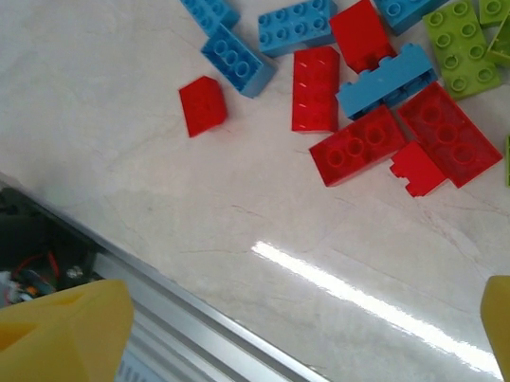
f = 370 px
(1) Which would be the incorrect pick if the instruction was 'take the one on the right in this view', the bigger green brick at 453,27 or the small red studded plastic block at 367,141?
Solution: the small red studded plastic block
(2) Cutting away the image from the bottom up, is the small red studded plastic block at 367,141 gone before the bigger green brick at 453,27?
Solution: yes
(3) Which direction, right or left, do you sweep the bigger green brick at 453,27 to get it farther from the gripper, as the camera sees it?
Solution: right
